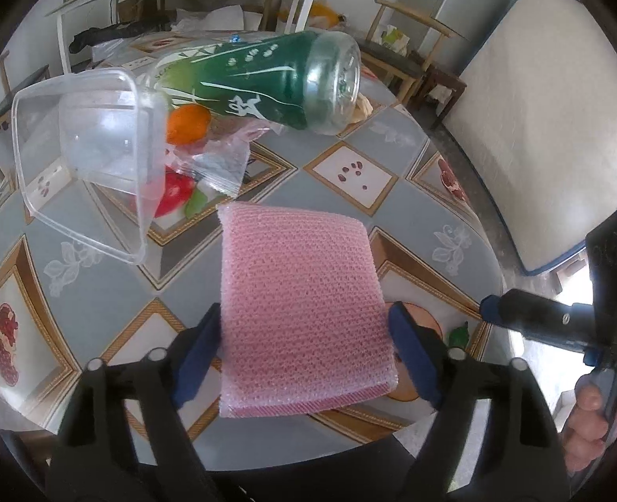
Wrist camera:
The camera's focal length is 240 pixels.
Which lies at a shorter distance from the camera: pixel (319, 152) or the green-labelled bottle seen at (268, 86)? The green-labelled bottle seen at (268, 86)
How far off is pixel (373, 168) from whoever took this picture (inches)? 8.3 in
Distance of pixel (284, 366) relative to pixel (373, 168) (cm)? 18.5 cm
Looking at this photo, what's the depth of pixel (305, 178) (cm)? 18.3 cm
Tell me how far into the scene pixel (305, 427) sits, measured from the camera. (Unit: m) 0.103 m
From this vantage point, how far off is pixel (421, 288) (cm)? 16.1 cm
